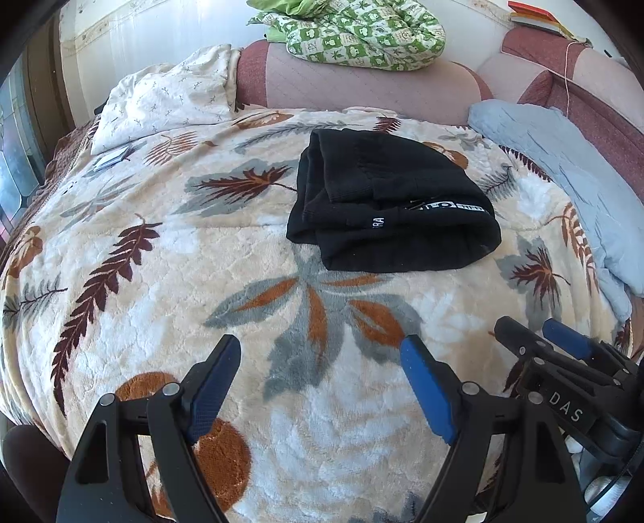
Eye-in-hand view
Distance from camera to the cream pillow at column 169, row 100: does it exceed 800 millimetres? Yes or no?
No

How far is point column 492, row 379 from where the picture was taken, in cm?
~13.8 centimetres

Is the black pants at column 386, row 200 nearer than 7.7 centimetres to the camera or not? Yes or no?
No

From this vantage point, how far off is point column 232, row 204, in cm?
~24.4 centimetres

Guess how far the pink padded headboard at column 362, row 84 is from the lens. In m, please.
~0.486 metres

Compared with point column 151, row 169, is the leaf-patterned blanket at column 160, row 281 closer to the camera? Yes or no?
Yes

